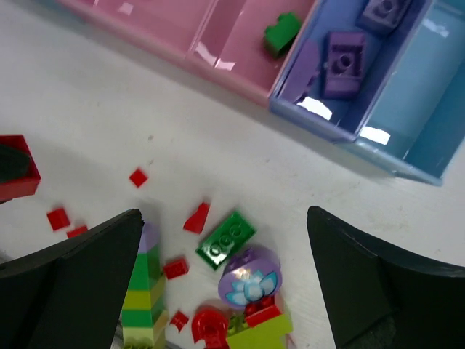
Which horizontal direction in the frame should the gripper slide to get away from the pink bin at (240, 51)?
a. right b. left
b. left
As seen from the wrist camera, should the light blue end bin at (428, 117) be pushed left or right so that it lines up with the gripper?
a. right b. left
b. left
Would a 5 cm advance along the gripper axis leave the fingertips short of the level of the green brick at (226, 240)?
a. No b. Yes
b. Yes
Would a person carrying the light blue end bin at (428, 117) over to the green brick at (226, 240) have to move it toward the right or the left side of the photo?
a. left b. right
a. left
